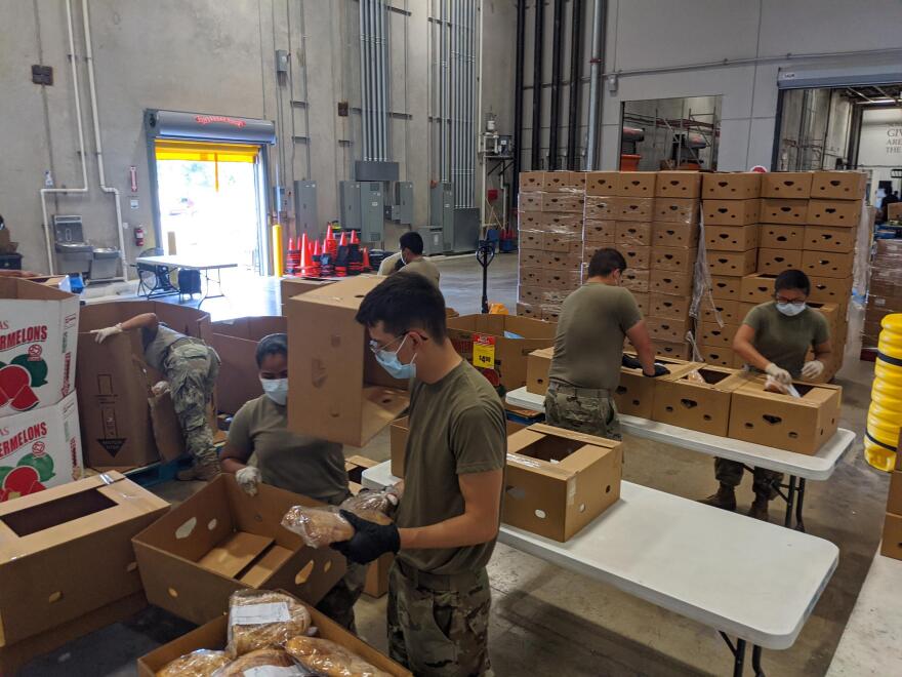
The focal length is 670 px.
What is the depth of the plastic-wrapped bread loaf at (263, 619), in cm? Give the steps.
Opposite edges: (227, 623), (312, 623)
Real size ≈ 22.3 cm
Apparent size = 312 − 227 = 85 px
Depth = focal length × real size / apparent size = 670 × 22.3 / 85 = 175.8 cm
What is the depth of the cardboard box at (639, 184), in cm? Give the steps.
Opposite edges: (618, 185), (655, 185)
Real size ≈ 35.2 cm
Apparent size = 655 − 618 = 37 px
Depth = focal length × real size / apparent size = 670 × 35.2 / 37 = 637.4 cm
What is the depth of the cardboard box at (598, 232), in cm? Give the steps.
Opposite edges: (584, 232), (615, 232)
Real size ≈ 31.8 cm
Apparent size = 615 − 584 = 31 px
Depth = focal length × real size / apparent size = 670 × 31.8 / 31 = 687.3 cm
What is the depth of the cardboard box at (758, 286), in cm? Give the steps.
Opposite edges: (740, 288), (774, 288)
Real size ≈ 30.5 cm
Apparent size = 774 − 740 = 34 px
Depth = focal length × real size / apparent size = 670 × 30.5 / 34 = 601.0 cm
